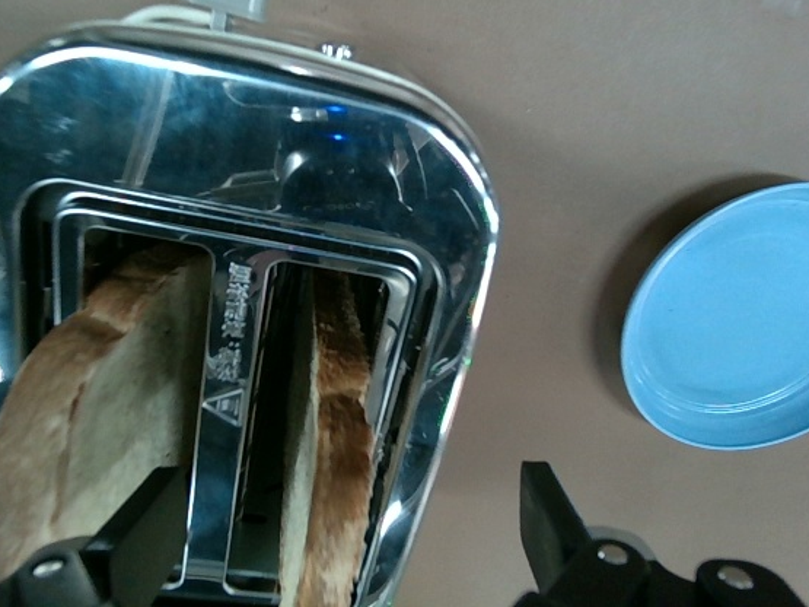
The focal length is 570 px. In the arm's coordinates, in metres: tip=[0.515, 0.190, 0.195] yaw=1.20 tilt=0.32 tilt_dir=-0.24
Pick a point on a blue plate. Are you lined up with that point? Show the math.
Blue plate: at (745, 321)
Going straight down, the gripper lands at: (357, 476)
Offset right in the picture ≈ 0.263 m
Offset up in the picture ≈ -0.072 m, ignoring height (the point only appears above the landing spot because of the viewpoint)
Picture right, in the arm's axes = (cos(yaw), sin(yaw)) = (cos(1.20), sin(1.20)) = (0.362, 0.932)
Picture up, in the arm's axes = (-sin(yaw), cos(yaw)) = (-0.932, 0.362)
Move = offset right · picture right + offset up · picture up = 0.263 · (0.362, 0.932) + (-0.072) · (-0.932, 0.362) = (0.162, 0.219) m
New position = tip + move = (0.515, 0.190) + (0.162, 0.219) = (0.677, 0.409) m
Distance to move = √(0.162² + 0.219²) = 0.272 m
Lined up (within 0.02 m)? 0.272 ≥ 0.02, so no
